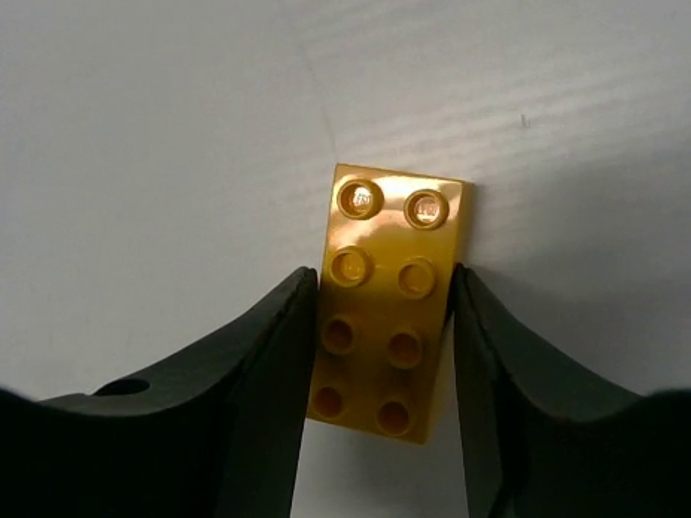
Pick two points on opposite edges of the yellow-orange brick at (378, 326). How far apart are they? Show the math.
True span ≈ 6.3 cm
Edges: (361, 430), (405, 173)
Apparent span = √((405 − 361)² + (430 − 173)²) = 261 px
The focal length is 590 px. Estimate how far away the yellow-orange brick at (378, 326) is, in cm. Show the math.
Distance = focal length × true span / apparent span = 590 × 6.3 / 261 = 14.2 cm
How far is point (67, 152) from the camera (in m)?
0.178
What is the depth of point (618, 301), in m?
0.144
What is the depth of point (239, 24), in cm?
16.5
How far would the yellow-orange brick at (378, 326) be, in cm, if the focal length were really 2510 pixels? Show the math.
Distance = focal length × true span / apparent span = 2510 × 6.3 / 261 = 60.6 cm
